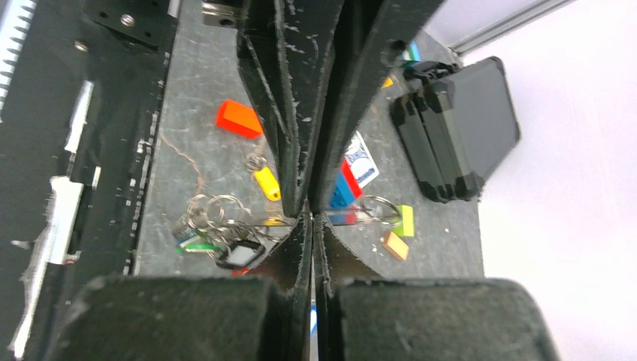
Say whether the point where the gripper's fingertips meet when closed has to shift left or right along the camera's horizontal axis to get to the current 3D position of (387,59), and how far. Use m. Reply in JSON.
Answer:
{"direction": "right", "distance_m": 0.026}

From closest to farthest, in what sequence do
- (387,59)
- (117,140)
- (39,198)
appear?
(387,59), (39,198), (117,140)

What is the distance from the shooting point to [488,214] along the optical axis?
0.77 m

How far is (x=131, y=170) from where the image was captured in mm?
313

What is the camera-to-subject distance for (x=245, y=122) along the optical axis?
37.6cm

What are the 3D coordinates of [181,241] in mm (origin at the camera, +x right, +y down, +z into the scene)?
(-138, 60, 329)

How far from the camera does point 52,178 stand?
271 mm

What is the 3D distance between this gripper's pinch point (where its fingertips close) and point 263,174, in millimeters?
261

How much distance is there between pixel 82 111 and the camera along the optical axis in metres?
0.29

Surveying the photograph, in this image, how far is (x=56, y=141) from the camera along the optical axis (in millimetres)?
278

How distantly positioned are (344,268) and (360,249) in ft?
1.36

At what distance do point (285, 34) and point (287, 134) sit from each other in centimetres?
4.7

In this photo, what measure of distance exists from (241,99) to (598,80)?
0.72 metres

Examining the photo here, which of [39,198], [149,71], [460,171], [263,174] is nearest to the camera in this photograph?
[39,198]

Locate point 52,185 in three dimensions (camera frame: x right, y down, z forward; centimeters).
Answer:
(-22.2, 0.3, 27.1)

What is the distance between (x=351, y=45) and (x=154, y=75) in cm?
30.9

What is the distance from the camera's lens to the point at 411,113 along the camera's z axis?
560mm

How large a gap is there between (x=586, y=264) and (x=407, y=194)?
37.8cm

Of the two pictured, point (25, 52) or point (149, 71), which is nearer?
point (25, 52)

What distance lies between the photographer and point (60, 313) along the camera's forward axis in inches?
10.21

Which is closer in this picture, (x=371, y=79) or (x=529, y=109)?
(x=371, y=79)

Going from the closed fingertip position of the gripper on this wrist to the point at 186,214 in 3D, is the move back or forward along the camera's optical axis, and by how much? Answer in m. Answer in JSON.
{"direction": "forward", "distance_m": 0.188}

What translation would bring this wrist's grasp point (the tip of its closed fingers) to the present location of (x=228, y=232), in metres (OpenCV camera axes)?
(-0.094, 0.039, 0.202)

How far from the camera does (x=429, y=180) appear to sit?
58.8 cm

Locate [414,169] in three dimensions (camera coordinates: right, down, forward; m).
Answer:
(0.184, -0.023, 0.615)

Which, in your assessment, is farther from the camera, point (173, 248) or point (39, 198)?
point (173, 248)

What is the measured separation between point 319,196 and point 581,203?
727mm
